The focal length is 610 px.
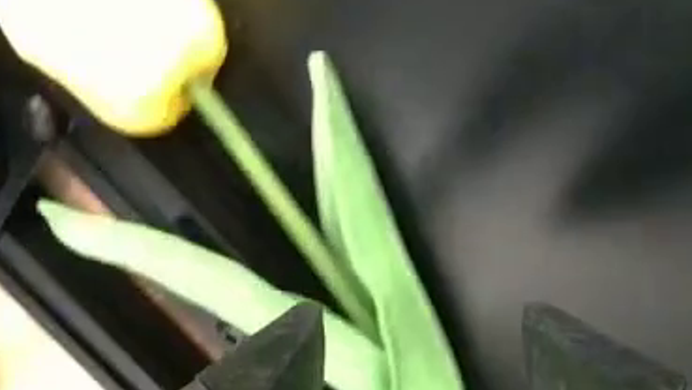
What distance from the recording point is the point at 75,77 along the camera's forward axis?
13.1cm

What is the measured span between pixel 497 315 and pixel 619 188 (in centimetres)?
4.2

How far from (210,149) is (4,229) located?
2.15 inches

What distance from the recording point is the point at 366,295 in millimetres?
133

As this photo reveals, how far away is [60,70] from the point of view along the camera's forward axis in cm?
13.2

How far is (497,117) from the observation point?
4.99 inches

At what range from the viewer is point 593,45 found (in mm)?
115

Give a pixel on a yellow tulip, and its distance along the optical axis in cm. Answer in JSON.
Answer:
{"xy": [111, 32], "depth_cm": 12.9}

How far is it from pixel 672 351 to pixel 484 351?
0.141ft

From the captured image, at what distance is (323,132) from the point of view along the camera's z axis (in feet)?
0.434

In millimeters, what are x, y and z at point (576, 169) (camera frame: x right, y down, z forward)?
(48, -5, 125)

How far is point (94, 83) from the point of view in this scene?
13.0 cm

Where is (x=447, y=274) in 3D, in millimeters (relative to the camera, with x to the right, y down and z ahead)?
(24, 19, 144)

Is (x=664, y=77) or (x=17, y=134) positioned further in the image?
(x=17, y=134)

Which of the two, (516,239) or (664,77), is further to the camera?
(516,239)

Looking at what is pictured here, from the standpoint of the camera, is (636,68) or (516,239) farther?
(516,239)

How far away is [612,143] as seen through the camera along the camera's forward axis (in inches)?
4.73

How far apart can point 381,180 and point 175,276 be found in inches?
1.97
